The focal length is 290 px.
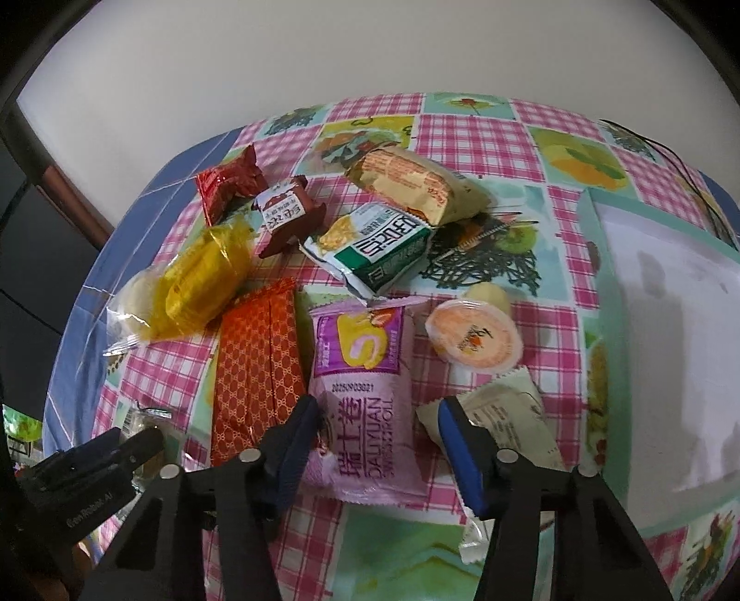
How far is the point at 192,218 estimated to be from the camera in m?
0.271

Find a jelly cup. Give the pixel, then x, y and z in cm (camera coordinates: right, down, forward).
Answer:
(473,335), at (4.6, 0.4, 12.7)

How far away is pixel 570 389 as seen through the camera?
128 mm

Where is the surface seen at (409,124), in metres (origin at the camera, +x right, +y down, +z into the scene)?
(0.037, -0.224, 0.257)

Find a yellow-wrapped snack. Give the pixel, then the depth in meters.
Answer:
(199, 287), 0.160 meters

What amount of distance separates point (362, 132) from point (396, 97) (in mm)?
112

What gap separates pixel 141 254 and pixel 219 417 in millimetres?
310

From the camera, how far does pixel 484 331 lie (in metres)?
0.122

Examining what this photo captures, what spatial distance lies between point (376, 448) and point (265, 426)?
0.173ft

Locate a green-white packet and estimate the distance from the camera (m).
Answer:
(379, 250), 0.154 m

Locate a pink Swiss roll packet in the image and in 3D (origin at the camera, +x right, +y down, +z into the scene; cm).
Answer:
(366, 392), at (-0.4, 2.8, 11.6)

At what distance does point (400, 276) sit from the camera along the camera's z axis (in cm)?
17.9

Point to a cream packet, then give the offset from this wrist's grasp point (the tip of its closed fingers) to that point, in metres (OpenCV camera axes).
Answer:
(503, 415), offset (0.058, 0.005, -0.012)

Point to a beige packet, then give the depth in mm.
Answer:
(412,185), 171 mm

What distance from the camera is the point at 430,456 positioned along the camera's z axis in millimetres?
130

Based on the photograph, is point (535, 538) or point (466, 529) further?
point (466, 529)

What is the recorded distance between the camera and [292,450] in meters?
0.082

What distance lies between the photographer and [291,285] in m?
0.183

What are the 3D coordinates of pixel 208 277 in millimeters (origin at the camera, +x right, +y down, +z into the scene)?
(-108, -32, 160)

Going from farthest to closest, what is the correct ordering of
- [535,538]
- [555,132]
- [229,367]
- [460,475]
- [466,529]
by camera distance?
[555,132] → [229,367] → [466,529] → [460,475] → [535,538]

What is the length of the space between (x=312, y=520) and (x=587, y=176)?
13.57 inches

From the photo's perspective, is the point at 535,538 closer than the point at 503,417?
Yes

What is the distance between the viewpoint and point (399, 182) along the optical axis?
0.176 meters
